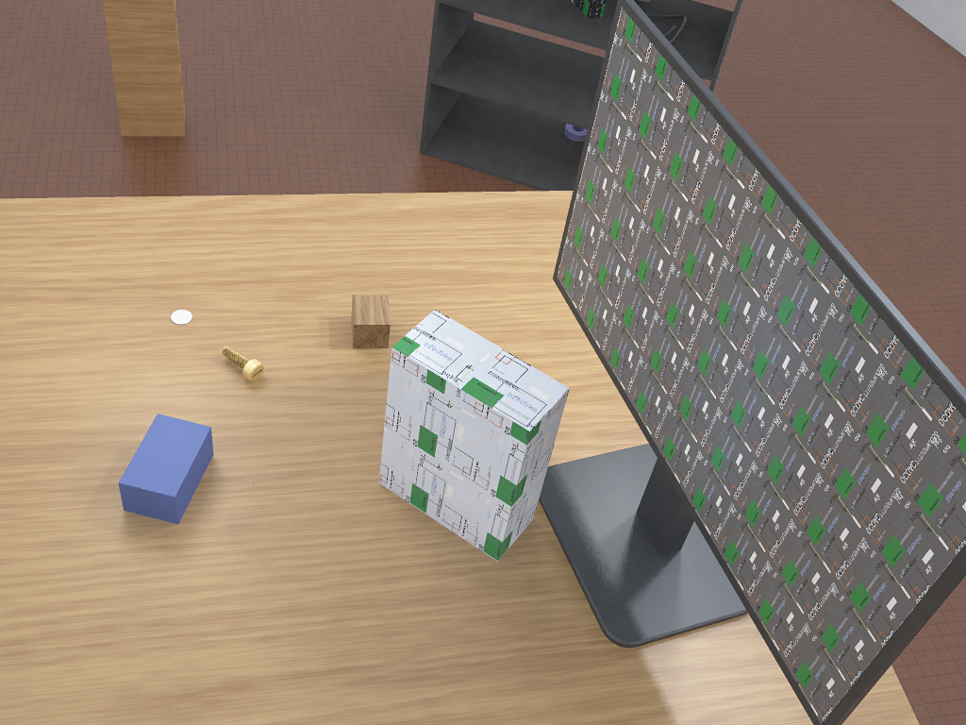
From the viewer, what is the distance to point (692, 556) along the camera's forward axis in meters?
1.111

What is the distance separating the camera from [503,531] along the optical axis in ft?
3.446

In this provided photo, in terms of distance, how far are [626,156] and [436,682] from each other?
51.2cm

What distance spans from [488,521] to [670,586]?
0.196m

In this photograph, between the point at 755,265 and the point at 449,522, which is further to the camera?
the point at 449,522

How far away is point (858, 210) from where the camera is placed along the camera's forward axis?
2.842 meters

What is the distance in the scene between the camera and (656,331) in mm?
1008

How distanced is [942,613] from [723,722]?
1196 mm

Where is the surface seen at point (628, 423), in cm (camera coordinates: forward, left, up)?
(123.7, -16.6, -6.9)

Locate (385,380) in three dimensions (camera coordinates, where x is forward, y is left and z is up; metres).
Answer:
(1.234, 0.111, -0.021)

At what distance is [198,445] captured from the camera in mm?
1082

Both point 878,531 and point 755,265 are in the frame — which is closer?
point 878,531

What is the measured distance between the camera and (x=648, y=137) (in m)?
0.959

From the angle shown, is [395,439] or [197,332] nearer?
[395,439]

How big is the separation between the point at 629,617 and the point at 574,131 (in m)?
2.013

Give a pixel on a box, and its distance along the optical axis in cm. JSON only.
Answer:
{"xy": [468, 432], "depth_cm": 99.3}

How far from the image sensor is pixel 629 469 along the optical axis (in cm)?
117.8

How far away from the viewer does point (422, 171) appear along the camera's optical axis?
8.916 ft
